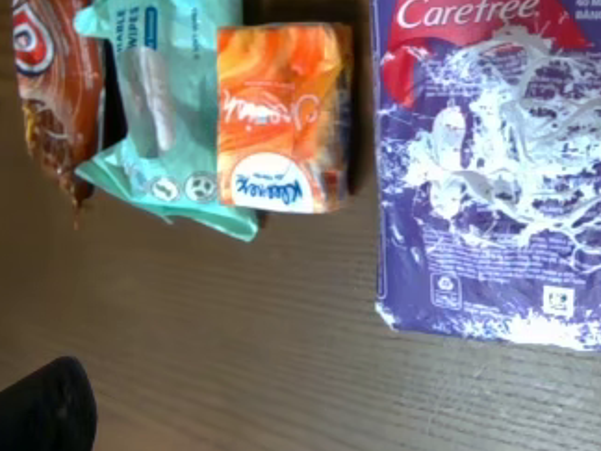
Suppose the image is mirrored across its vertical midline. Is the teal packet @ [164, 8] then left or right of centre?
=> right
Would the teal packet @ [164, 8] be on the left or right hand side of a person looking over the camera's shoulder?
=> left
